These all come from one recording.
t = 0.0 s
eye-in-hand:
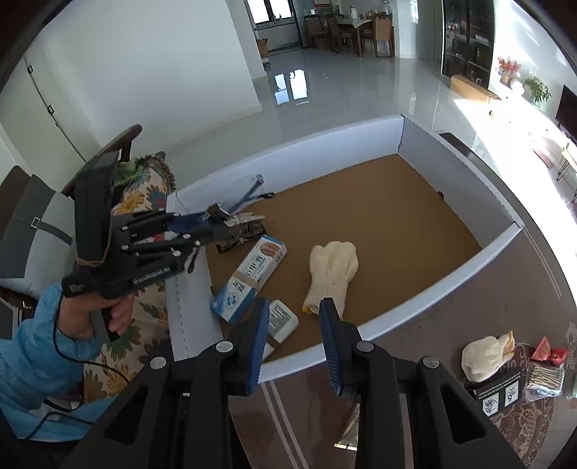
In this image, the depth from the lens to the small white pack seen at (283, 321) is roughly 284 millimetres.
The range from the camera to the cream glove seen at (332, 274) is 284 millimetres.
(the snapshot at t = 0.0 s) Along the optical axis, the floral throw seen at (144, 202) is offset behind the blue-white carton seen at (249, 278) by 395 millimetres.
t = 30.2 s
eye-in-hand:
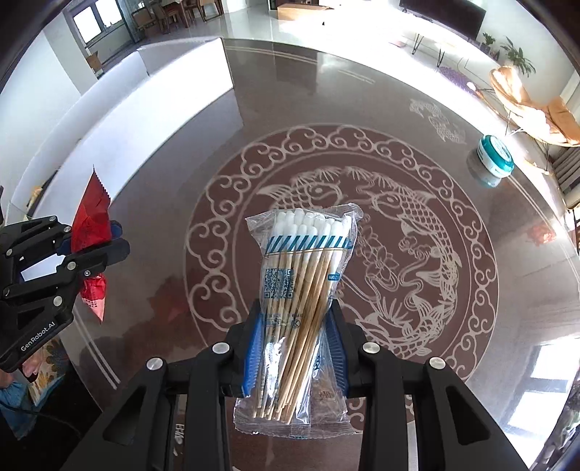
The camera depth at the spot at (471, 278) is 186 millimetres.
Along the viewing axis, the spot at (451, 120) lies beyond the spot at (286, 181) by 38 millimetres.
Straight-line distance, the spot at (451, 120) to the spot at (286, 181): 318 millimetres.
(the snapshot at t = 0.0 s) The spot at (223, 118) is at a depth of 1674 millimetres.
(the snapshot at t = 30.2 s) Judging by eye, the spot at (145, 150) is 234 millimetres from the camera.
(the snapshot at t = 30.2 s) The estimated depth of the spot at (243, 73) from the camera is 307 millimetres.
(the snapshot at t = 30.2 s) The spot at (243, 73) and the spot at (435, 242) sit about 410 millimetres from each other.
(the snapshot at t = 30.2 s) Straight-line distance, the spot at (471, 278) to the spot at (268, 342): 224 millimetres.
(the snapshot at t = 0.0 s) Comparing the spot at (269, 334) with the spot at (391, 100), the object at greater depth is the spot at (391, 100).
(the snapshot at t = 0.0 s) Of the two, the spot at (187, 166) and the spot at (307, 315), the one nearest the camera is the spot at (307, 315).
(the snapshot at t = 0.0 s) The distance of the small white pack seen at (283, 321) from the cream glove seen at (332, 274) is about 89 millimetres.
